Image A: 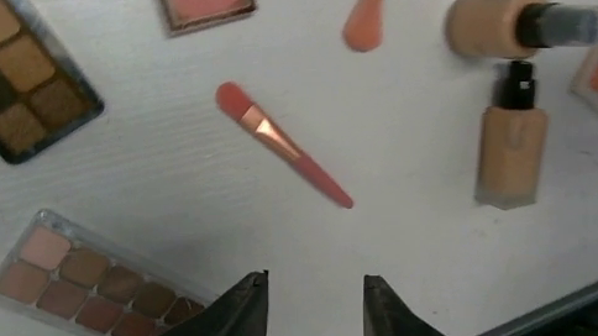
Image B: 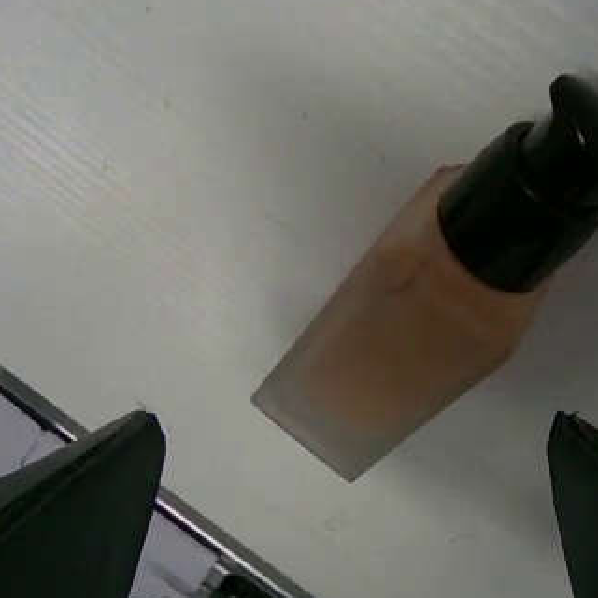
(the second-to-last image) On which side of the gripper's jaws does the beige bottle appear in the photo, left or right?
Right.
